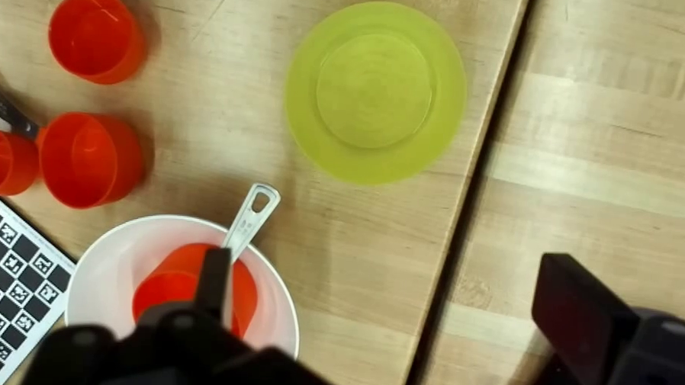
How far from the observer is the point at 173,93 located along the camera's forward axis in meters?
0.43

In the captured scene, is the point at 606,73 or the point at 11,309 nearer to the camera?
the point at 606,73

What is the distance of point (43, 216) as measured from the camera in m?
0.46

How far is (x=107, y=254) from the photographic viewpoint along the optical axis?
1.325 ft

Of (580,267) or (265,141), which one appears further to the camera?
(265,141)

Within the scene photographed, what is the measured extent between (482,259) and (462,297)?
3.5 cm

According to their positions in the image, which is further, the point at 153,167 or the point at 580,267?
the point at 153,167

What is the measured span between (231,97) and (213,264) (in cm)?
30.8

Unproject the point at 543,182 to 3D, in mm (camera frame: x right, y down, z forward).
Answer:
(148, -7, 433)

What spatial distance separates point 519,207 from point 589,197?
4.9 cm

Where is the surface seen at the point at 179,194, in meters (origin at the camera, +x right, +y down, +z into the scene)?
(-0.134, 0.001, 0.449)

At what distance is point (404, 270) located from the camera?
453 mm

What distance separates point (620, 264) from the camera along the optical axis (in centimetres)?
44.3

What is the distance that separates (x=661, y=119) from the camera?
0.42m

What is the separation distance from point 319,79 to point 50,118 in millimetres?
223

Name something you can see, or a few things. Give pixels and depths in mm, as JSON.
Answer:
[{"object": "red measuring cup", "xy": [170, 284], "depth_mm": 394}, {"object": "yellow cup", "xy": [376, 91], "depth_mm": 421}, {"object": "bowl", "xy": [98, 284], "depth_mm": 412}]

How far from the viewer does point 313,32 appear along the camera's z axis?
15.99 inches

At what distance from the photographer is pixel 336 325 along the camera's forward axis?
468 mm
